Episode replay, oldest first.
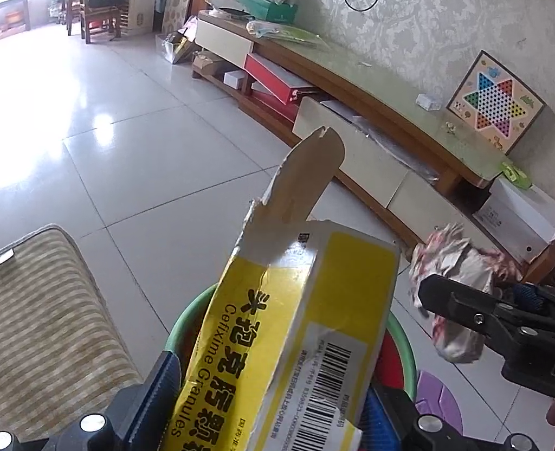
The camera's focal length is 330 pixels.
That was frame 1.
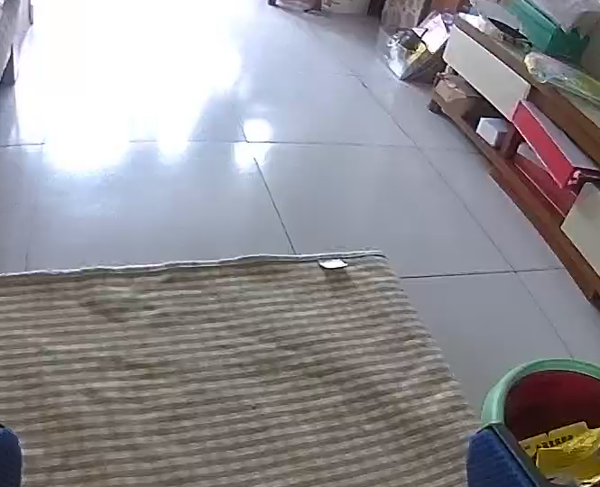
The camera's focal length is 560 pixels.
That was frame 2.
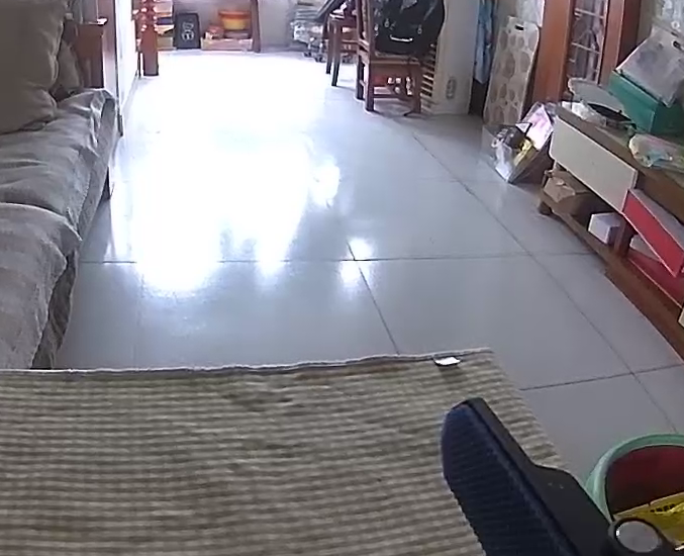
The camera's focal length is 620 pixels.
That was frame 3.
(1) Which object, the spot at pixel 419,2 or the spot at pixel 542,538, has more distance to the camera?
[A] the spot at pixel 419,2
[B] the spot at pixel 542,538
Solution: [A]
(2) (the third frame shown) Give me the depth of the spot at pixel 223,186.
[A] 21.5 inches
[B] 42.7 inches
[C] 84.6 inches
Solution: [C]
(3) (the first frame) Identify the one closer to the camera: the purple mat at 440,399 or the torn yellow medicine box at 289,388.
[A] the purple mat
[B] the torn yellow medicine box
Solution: [B]
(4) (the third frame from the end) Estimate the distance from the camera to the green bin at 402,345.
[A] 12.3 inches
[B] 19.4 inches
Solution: [A]
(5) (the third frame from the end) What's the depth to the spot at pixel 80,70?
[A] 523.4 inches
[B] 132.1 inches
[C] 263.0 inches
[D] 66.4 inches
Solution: [D]
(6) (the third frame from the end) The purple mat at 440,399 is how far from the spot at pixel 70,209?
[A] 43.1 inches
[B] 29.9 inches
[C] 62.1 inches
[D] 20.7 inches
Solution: [A]
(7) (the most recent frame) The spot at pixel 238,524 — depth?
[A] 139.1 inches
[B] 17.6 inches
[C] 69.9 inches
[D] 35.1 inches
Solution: [B]
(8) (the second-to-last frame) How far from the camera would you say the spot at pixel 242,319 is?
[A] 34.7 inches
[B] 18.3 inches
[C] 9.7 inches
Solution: [B]
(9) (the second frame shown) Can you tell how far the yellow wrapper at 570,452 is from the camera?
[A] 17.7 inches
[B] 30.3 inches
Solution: [A]
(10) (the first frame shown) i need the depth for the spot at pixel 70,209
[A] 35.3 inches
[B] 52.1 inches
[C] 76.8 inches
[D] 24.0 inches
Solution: [A]
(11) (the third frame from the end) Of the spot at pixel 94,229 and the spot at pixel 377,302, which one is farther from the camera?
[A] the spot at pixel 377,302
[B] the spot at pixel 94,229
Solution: [B]
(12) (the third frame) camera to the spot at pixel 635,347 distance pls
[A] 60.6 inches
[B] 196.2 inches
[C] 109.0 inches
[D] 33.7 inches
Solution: [A]
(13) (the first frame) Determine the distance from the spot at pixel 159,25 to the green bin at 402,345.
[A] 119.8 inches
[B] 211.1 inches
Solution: [A]
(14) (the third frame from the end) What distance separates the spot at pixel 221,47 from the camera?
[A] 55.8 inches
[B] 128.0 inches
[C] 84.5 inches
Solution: [A]
